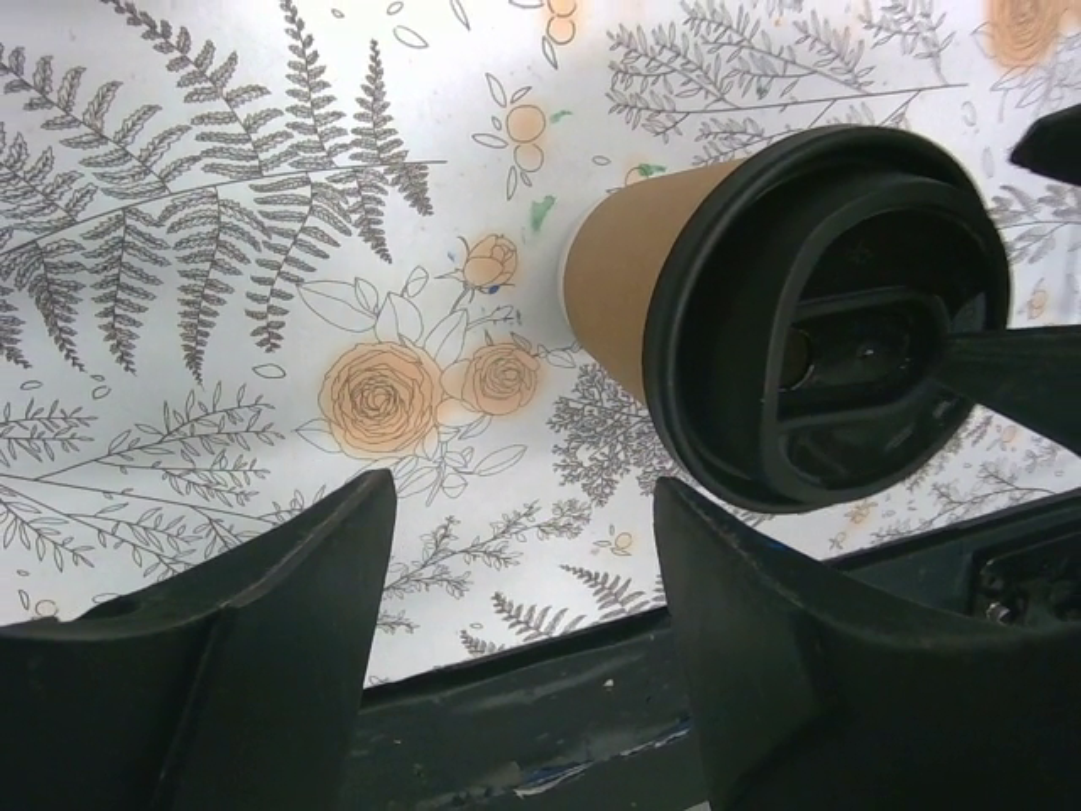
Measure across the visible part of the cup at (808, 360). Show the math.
Physical span ≈ 7.7 cm
Endpoints: (747, 159), (851, 498)
Span in pixels = sqrt((851 - 747)^2 + (498 - 159)^2) = 355 px
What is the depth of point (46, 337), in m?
0.180
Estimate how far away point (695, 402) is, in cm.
13.9
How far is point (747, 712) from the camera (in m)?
0.089
